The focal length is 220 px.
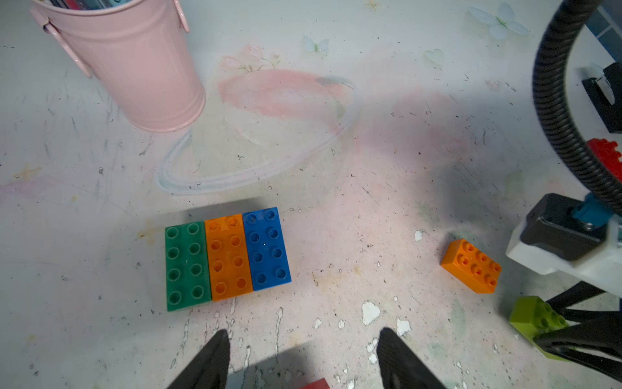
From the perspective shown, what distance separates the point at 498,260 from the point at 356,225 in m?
0.171

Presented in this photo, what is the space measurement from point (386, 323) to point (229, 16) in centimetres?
43.3

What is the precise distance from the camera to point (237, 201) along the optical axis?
237 millimetres

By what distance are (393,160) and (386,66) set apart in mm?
153

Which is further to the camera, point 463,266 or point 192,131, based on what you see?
point 192,131

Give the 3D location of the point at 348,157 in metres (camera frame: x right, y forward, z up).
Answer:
(0.056, 0.272, 0.058)

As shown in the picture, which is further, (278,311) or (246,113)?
(246,113)

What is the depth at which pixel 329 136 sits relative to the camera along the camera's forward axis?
0.278 m

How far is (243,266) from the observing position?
0.181 meters

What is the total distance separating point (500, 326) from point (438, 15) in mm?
463

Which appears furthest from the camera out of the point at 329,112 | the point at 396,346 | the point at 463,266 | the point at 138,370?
the point at 329,112

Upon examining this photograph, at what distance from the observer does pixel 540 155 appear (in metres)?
0.312

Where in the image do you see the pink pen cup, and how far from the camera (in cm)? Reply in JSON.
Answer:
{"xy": [134, 67], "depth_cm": 18.4}

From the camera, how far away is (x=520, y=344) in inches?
8.95

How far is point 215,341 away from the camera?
0.273 ft

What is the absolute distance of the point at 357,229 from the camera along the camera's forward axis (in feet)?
0.801

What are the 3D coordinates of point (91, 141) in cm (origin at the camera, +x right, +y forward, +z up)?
(-23.4, 23.9, 6.9)

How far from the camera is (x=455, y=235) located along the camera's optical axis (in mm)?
256
